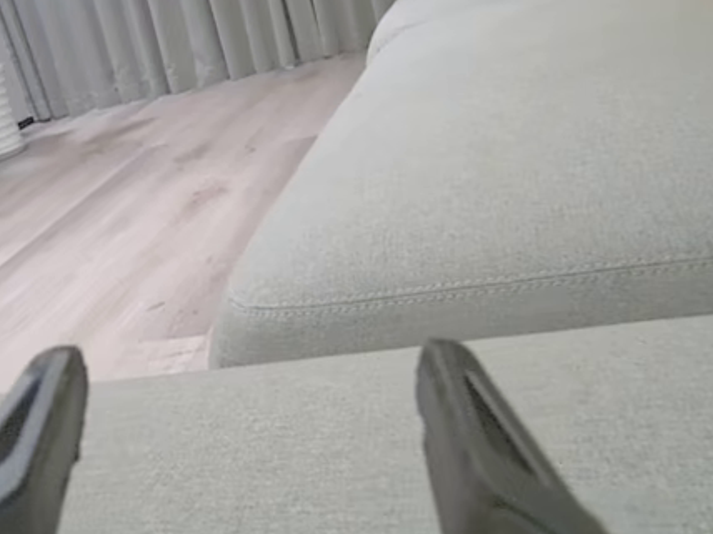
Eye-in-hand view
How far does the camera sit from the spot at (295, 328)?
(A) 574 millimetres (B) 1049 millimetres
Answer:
A
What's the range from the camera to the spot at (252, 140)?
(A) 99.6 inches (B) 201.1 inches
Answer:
A
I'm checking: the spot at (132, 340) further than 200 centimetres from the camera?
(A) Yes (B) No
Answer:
B
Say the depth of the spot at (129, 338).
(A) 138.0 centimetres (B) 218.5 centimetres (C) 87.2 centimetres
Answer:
A
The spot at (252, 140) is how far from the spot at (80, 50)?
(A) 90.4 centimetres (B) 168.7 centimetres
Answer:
B
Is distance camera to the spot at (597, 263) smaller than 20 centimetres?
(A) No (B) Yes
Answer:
A
